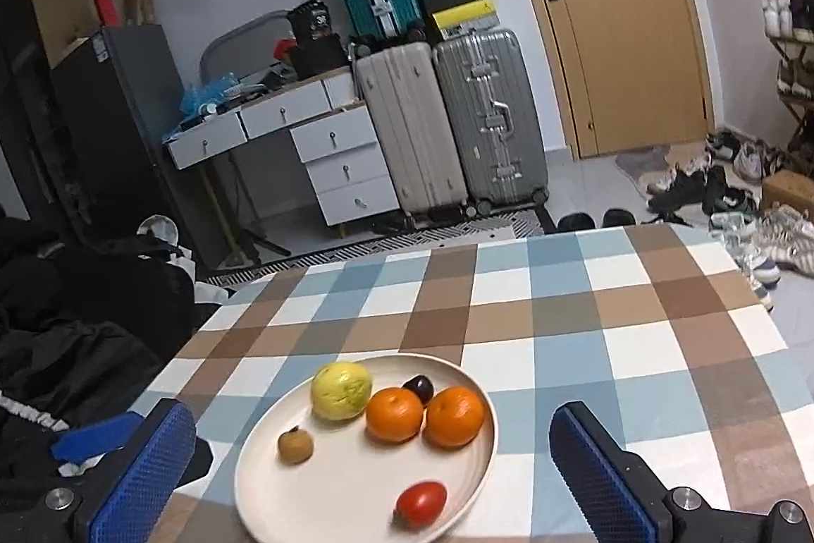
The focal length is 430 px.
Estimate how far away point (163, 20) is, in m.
2.17
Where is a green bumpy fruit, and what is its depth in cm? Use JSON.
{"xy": [342, 386], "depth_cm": 34.6}
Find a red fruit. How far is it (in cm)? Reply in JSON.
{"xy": [421, 503], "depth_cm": 24.5}
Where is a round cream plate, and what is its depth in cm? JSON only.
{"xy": [323, 513], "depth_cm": 28.6}
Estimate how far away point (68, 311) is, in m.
0.70
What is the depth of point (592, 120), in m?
2.21
